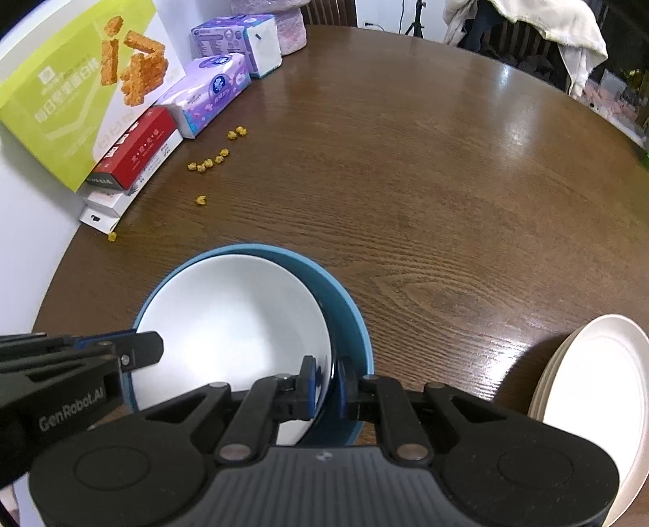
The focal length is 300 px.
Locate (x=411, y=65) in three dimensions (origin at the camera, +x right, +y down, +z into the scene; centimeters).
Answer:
(14.2, -37.7, 37.9)

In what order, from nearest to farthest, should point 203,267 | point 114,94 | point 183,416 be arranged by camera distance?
point 183,416, point 203,267, point 114,94

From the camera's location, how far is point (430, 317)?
23.2 centimetres

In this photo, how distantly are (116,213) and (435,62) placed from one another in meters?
0.55

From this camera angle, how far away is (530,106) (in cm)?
34.2

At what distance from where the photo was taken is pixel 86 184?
0.29m

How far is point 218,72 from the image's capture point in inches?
11.62

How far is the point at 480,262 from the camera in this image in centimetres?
24.6

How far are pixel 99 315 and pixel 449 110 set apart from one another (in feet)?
1.61

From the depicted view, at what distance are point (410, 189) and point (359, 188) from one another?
0.05 meters

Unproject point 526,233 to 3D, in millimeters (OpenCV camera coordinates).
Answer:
(205, -61, 255)

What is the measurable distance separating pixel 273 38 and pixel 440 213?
373mm

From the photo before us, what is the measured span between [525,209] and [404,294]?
7.05 inches

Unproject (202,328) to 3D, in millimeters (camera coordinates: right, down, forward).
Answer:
(-69, 20, 158)

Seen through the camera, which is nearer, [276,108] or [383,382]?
[383,382]

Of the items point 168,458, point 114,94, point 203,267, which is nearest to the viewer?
point 168,458

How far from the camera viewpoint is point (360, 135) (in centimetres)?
30.9

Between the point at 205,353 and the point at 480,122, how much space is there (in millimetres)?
413

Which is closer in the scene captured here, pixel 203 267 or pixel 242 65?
pixel 203 267

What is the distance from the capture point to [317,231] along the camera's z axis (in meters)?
0.27

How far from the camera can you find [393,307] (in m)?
0.24

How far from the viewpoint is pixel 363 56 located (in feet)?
1.29

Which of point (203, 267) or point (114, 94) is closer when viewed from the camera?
point (203, 267)
